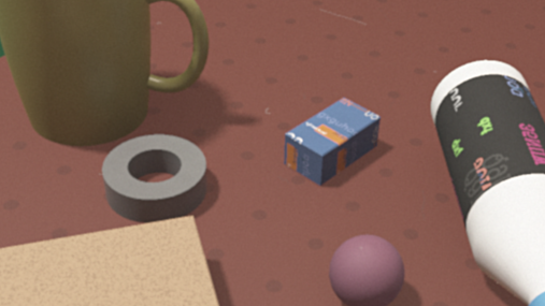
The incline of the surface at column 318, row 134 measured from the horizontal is 0 degrees.
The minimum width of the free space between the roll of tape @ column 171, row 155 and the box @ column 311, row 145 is 5.2 centimeters.
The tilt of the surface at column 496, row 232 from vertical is 26 degrees.
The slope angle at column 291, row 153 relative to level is 90 degrees.
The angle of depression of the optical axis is 38 degrees.
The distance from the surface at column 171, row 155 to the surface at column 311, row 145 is 8.6 centimeters.
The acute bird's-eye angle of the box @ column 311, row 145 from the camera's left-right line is 46 degrees.
